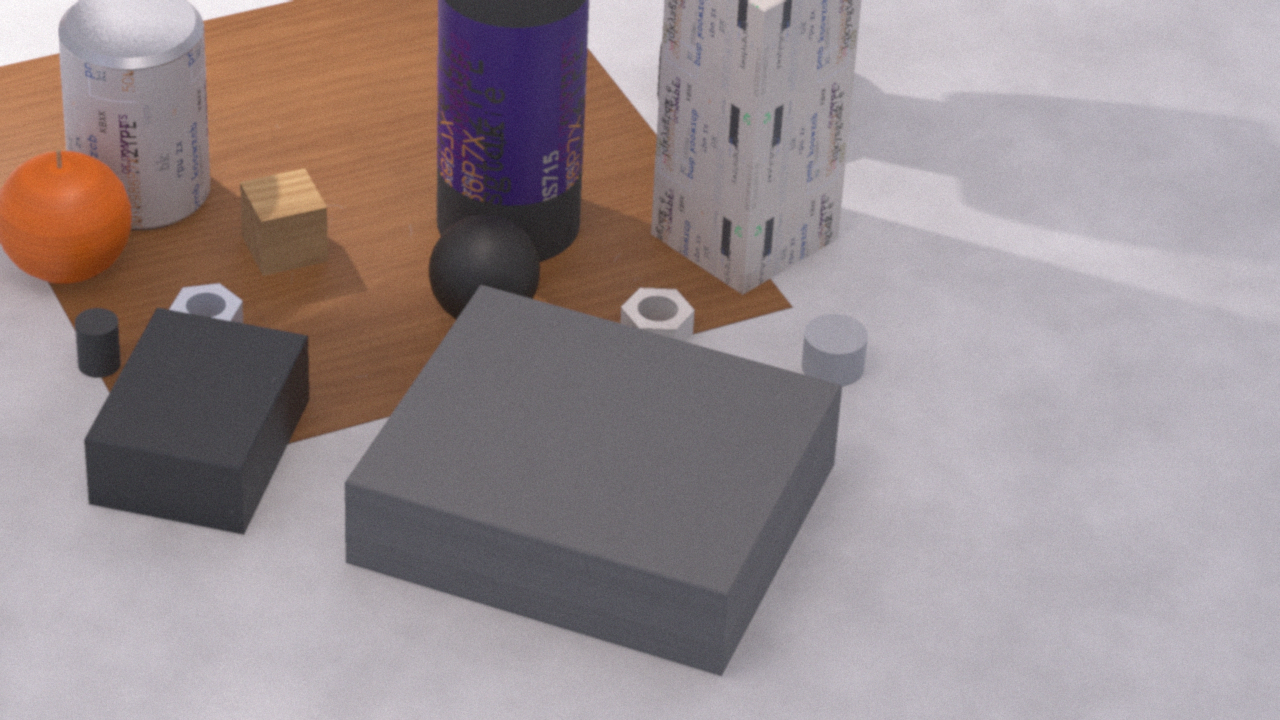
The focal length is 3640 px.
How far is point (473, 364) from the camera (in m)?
1.751
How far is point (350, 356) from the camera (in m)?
1.833
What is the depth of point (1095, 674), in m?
1.680
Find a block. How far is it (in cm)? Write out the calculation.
Position in the image: (284, 222)
Edges: (274, 175), (294, 268)
Size in the image = √((294 − 274)² + (268 − 175)²) = 95 px
Actual size ≈ 4.9 cm
Distance from the camera = focal length × actual size ÷ size in the image = 3640 × 4.9 ÷ 95 = 187.7 cm
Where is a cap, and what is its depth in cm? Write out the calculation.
Position in the image: (97, 343)
Edges: (95, 308), (100, 377)
Size in the image = √((100 − 95)² + (377 − 308)²) = 69 px
Actual size ≈ 3.4 cm
Distance from the camera = focal length × actual size ÷ size in the image = 3640 × 3.4 ÷ 69 = 179.4 cm
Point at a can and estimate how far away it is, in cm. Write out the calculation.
Position in the image: (139, 101)
Edges: (64, 117), (207, 111)
Size in the image = √((207 − 64)² + (117 − 111)²) = 143 px
Actual size ≈ 7.3 cm
Distance from the camera = focal length × actual size ÷ size in the image = 3640 × 7.3 ÷ 143 = 185.8 cm
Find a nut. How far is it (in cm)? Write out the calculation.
Position in the image: (659, 313)
Edges: (627, 301), (693, 319)
Size in the image = √((693 − 627)² + (319 − 301)²) = 68 px
Actual size ≈ 3.6 cm
Distance from the camera = focal length × actual size ÷ size in the image = 3640 × 3.6 ÷ 68 = 192.7 cm
